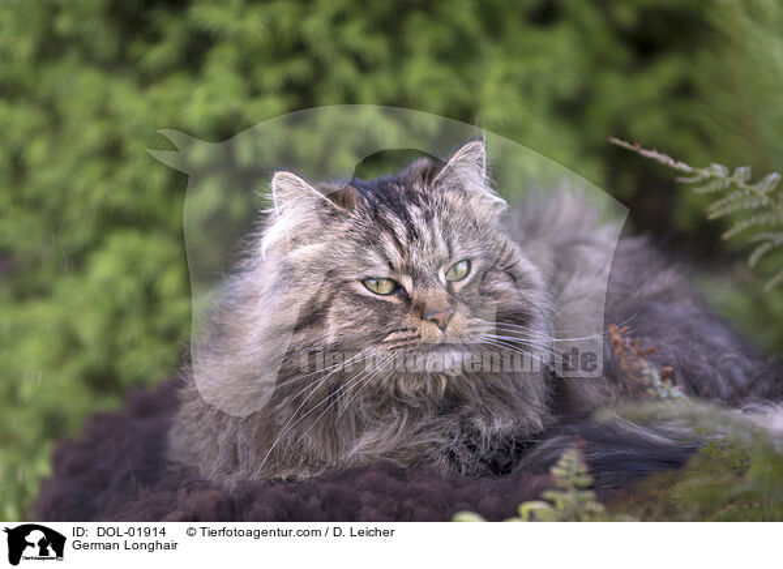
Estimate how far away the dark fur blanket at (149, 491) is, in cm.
128.0
